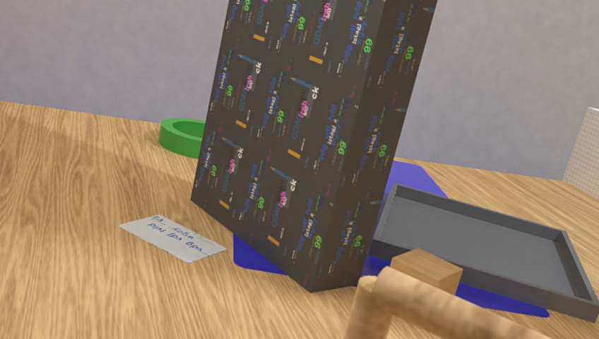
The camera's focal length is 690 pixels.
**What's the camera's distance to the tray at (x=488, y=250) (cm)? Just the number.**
77.9

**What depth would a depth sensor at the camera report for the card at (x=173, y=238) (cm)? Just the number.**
62.4

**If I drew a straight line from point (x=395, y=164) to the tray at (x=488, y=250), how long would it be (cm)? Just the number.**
31.7

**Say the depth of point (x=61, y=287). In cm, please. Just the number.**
50.1

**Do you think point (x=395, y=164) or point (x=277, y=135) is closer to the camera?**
point (x=277, y=135)

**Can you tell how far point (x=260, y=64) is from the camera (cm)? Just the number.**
63.0

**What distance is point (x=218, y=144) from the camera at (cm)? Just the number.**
68.2

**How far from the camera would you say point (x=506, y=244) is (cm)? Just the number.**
81.2

